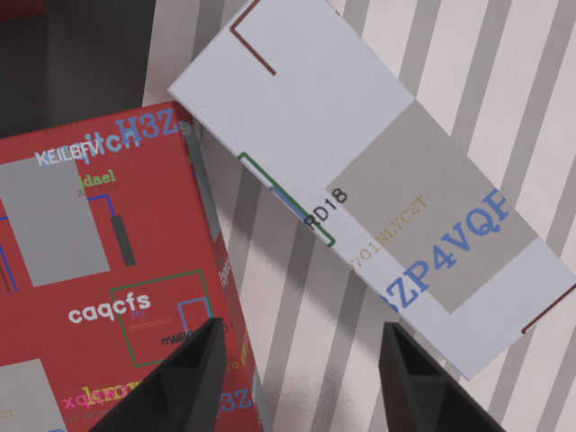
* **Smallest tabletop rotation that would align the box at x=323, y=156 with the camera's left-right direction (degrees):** 45
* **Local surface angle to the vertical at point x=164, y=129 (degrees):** 90
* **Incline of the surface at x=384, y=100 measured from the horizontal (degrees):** 0
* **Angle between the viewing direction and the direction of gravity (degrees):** 12
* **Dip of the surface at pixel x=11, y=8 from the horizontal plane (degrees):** 90
